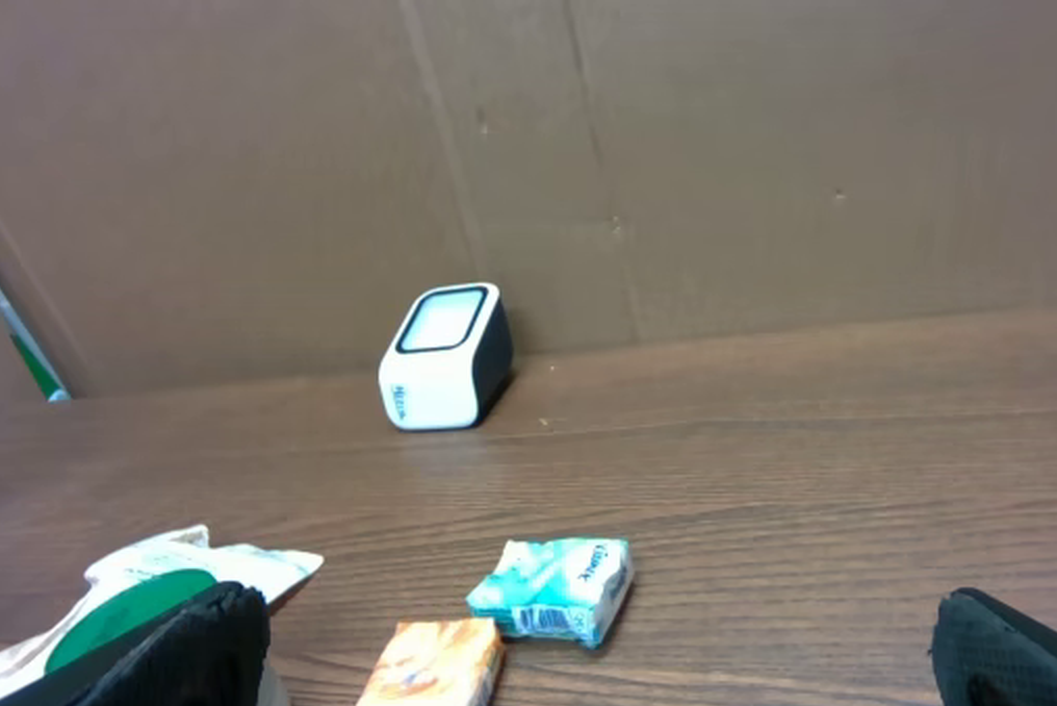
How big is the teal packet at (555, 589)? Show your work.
Physical size ≈ 7.5 cm
Edges: (478, 585), (625, 594)
Size in the image = √((625 − 478)² + (594 − 585)²) = 147 px
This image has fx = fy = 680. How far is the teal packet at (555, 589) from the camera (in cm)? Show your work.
Distance from the camera = focal length × physical size ÷ size in the image = 680 × 7.5 ÷ 147 = 34.7 cm
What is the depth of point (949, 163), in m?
0.52
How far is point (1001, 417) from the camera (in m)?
0.43
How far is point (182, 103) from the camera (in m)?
0.66
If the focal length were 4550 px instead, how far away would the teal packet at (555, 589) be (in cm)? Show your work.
Distance from the camera = focal length × physical size ÷ size in the image = 4550 × 7.5 ÷ 147 = 232.1 cm
